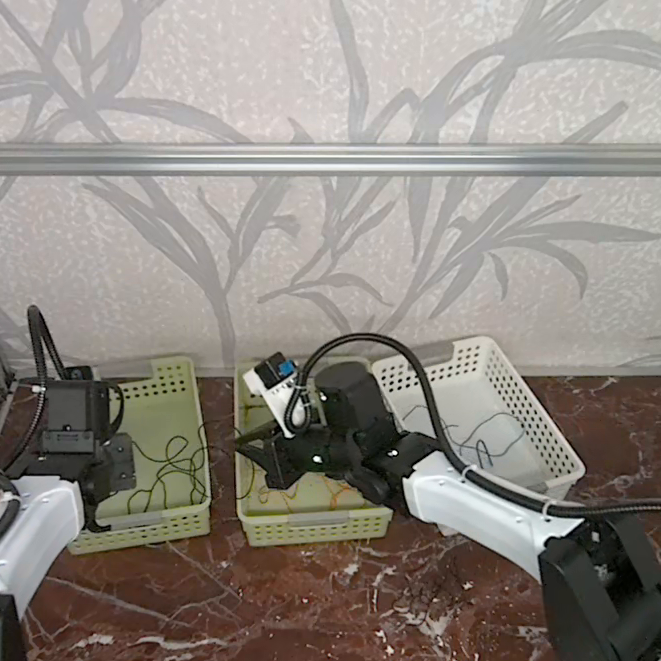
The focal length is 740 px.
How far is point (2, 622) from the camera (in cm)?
46.8
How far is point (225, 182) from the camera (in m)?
1.017
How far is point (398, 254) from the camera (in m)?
1.109
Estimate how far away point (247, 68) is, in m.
0.902
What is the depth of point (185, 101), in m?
0.927
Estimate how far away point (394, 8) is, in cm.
85.1
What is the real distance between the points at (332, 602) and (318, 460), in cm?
23.7
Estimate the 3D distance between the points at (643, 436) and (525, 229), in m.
0.375
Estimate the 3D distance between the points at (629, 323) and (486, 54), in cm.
53.1
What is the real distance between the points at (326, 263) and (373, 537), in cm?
42.3
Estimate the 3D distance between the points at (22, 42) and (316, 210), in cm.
41.6
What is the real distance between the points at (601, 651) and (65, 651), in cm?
65.6
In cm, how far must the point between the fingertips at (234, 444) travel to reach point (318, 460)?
14.2
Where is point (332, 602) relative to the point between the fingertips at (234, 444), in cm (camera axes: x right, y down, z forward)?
12.4, 20.9, 4.5
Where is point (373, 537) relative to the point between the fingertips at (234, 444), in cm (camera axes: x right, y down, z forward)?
18.2, 13.1, 10.3
